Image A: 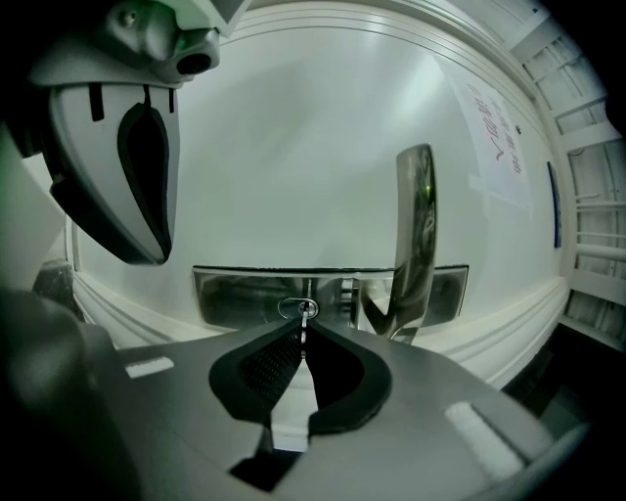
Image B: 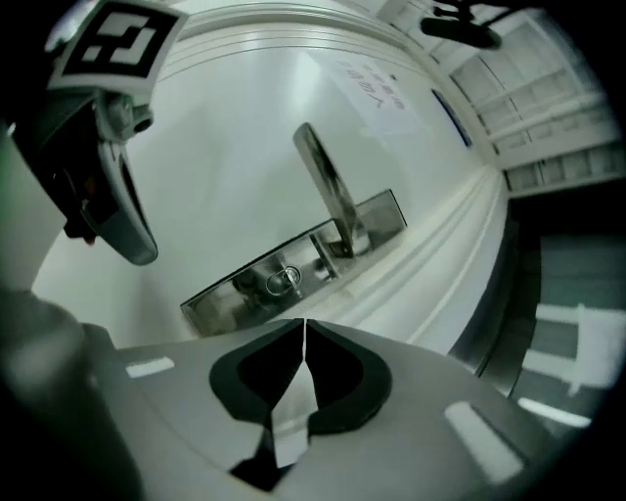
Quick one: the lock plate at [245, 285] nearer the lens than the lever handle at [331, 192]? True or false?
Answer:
False
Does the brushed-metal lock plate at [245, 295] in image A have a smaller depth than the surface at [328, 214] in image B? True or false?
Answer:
True
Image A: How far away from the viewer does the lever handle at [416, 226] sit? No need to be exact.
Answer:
7 cm
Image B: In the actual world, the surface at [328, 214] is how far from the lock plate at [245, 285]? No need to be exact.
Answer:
13 cm
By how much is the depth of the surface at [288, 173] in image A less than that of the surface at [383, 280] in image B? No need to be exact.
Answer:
4 cm
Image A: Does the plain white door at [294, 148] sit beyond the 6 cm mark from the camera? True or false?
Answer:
True
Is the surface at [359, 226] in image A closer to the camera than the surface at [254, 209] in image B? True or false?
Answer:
True
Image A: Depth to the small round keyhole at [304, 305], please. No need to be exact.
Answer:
13 cm
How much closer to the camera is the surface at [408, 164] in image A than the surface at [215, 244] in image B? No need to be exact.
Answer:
8 cm
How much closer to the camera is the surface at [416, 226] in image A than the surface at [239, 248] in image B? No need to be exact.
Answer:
9 cm
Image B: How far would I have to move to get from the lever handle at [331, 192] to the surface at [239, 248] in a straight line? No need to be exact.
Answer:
12 cm
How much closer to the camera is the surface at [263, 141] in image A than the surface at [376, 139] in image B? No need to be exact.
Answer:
8 cm
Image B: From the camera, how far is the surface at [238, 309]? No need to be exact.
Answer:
15 cm
